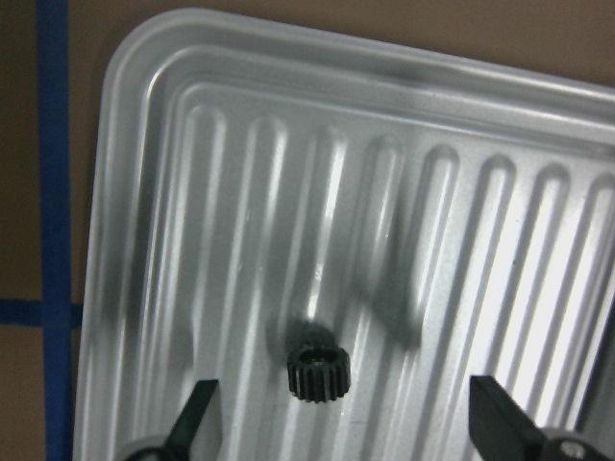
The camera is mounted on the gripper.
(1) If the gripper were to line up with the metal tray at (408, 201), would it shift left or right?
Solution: right
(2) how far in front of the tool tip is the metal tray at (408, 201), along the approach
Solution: 0.9 cm
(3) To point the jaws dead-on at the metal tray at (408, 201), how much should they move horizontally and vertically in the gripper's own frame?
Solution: right: 2.4 cm / up: 6.8 cm
